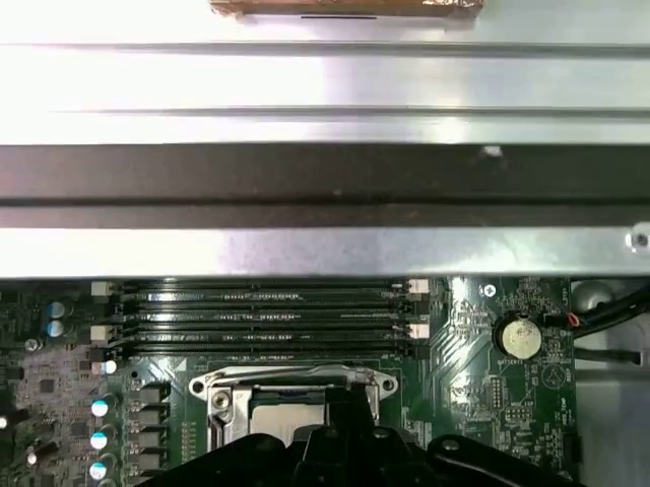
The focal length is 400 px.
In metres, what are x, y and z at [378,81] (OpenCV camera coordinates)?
(0.033, -0.098, 0.236)

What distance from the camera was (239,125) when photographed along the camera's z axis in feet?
0.78

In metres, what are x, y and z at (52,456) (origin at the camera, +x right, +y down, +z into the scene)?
(-0.132, 0.102, 0.194)

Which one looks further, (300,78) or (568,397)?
(300,78)

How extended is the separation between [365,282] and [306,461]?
0.11 meters

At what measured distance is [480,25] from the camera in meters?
0.24

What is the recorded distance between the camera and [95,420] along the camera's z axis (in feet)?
0.64

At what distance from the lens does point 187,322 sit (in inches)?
7.82

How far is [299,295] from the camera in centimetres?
20.0

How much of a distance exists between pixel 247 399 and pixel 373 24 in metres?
0.22

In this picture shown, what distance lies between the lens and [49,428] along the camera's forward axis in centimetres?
19.4

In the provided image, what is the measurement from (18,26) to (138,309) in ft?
0.60

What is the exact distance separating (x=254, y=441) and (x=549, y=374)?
164 mm

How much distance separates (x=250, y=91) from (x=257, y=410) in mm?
174

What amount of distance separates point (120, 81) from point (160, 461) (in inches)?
8.15

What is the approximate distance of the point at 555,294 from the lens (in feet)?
0.67

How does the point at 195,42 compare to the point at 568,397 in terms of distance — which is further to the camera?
the point at 195,42

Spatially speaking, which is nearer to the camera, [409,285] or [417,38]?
[409,285]

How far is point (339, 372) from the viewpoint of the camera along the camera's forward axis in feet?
0.65

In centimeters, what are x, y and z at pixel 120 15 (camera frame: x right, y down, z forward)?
(-11.8, -13.6, 23.3)

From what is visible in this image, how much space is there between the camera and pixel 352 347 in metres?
0.20
